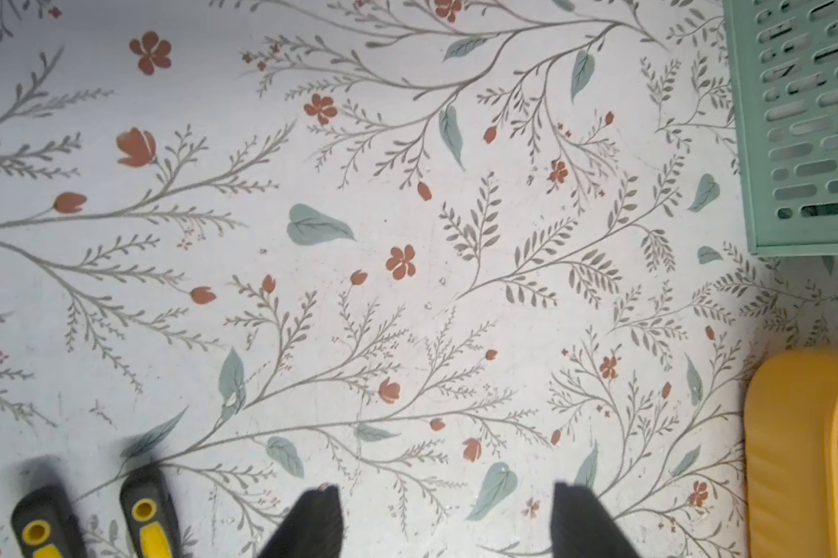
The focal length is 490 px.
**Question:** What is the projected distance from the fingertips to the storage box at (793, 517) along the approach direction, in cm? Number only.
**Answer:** 12.3

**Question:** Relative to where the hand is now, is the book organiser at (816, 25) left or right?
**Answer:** right

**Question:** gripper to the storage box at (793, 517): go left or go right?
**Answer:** right

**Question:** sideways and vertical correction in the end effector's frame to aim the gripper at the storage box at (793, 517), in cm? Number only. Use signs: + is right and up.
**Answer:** [20.8, -17.9]

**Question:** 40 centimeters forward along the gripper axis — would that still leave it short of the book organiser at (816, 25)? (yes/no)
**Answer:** no

